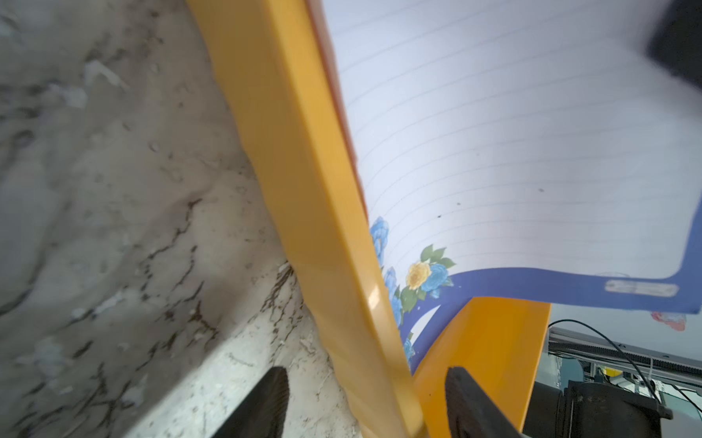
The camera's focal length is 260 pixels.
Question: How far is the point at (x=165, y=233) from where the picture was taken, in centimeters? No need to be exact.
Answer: It's about 10 cm away.

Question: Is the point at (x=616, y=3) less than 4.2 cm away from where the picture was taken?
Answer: No.

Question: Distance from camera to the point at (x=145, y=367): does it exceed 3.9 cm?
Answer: Yes.

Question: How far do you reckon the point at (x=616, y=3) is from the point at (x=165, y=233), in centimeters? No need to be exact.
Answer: approx 14 cm

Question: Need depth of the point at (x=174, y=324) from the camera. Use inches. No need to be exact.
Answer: 4 in from the camera.

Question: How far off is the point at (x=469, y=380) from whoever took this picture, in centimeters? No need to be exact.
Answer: The depth is 8 cm.

